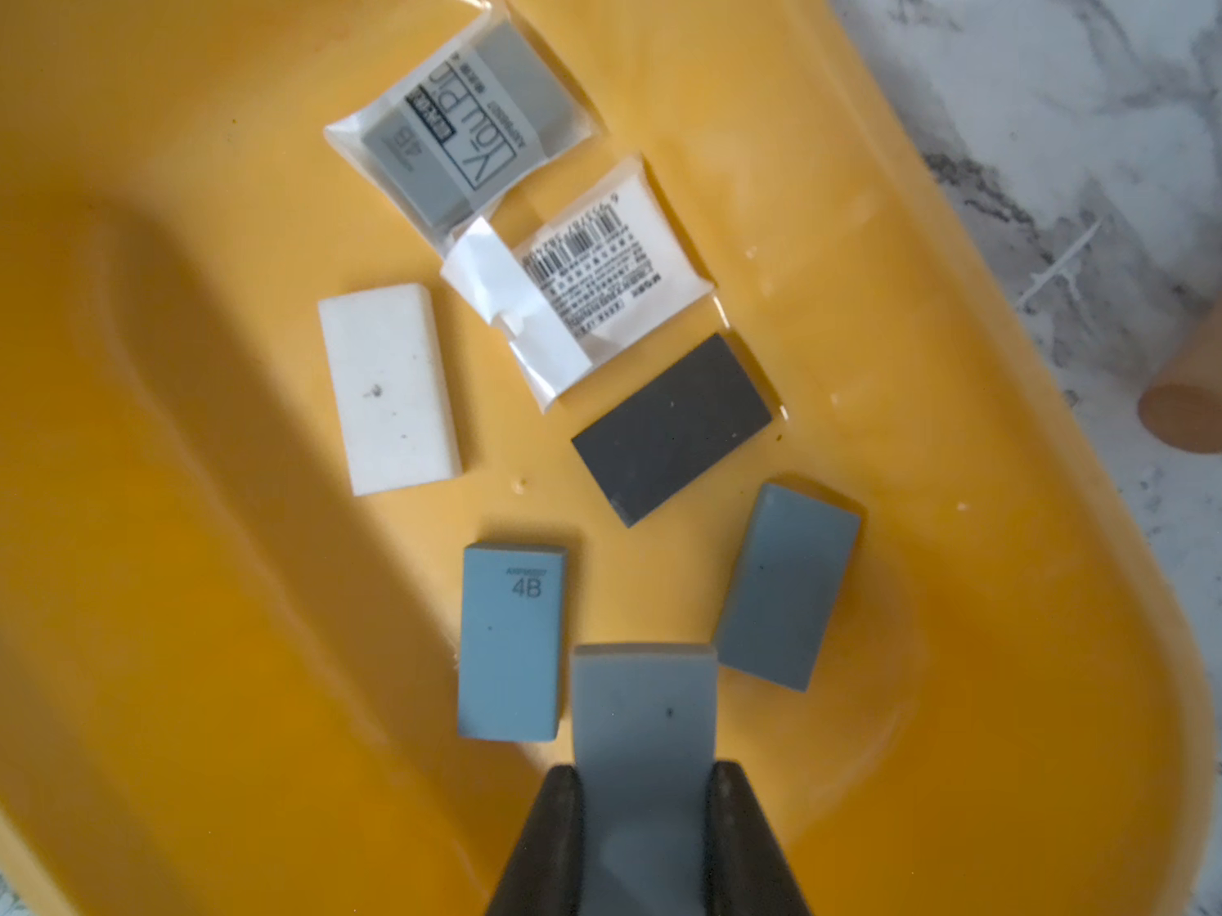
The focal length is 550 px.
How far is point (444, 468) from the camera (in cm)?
13.4
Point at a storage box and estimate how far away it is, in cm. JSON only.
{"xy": [96, 341], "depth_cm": 12.4}
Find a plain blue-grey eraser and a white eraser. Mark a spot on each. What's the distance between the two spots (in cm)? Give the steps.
Plain blue-grey eraser: at (787, 586), depth ≈ 14.1 cm
White eraser: at (394, 386), depth ≈ 13.2 cm
Offset in the image plane ≈ 10.8 cm
Depth offset = 14.1 - 13.2 = 0.9 cm
Total distance = √(offset in the image plane² + depth offset²) = √(10.8² + 0.9²) = 10.8 cm
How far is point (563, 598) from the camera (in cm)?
14.2
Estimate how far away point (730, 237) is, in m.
0.14
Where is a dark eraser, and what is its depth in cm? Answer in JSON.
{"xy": [672, 427], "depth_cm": 13.7}
